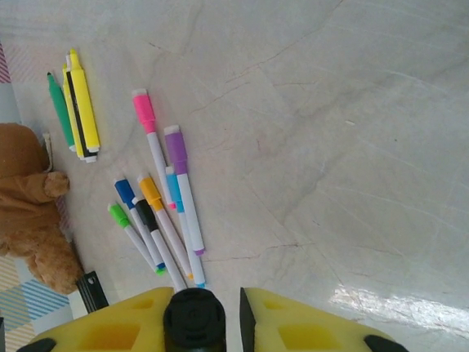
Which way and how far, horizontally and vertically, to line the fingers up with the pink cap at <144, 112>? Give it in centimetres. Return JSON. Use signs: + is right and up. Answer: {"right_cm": -5.6, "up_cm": 0.2}
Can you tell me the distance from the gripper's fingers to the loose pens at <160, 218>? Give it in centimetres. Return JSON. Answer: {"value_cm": 22.6}
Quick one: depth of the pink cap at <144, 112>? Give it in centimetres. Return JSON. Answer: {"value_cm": 28.9}
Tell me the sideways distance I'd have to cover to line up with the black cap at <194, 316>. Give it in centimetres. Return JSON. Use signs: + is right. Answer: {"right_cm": -0.4}
